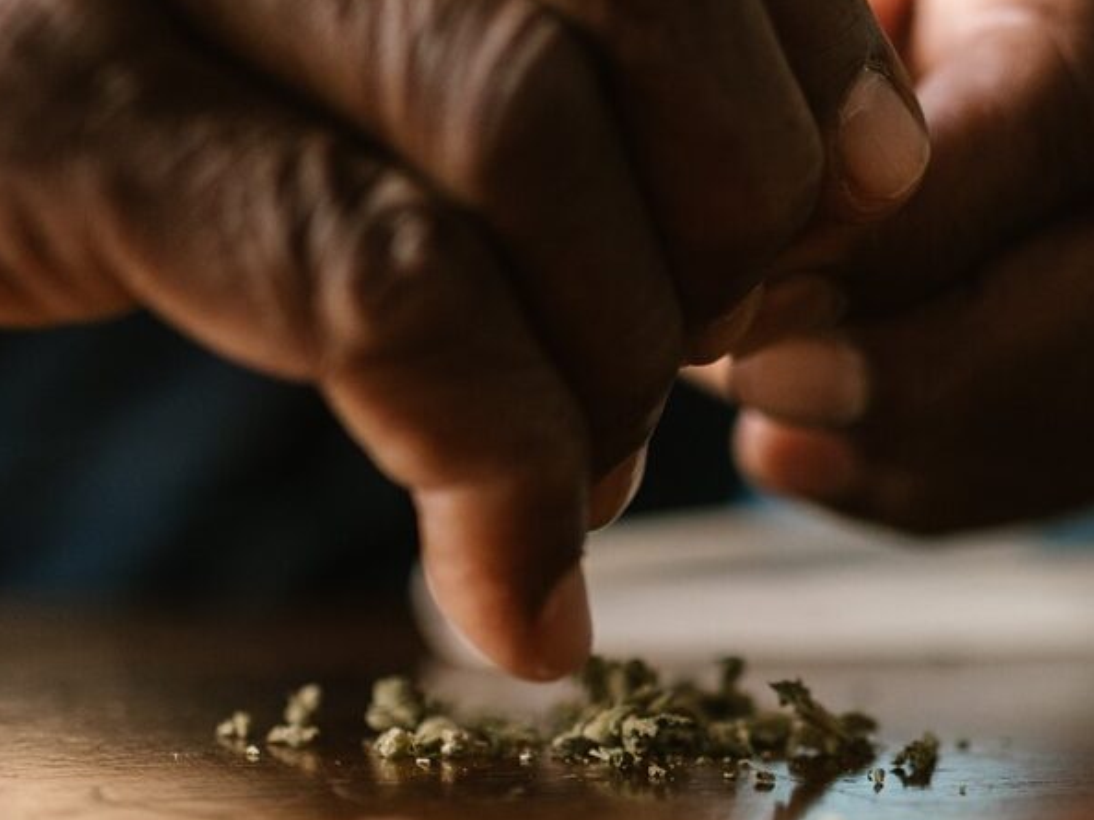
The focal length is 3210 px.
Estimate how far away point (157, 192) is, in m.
0.27
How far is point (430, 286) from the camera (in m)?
0.28
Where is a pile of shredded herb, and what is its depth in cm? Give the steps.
Location: (614, 730)
Endpoints: (218, 725), (938, 741)
Size in the image = sqrt((938 - 218)^2 + (741 - 725)^2) = 720 px
Physical size ≈ 7.4 cm
Depth = focal length * physical size / size in the image = 3210 * 7.4 / 720 = 33.0 cm
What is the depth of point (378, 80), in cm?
27.8
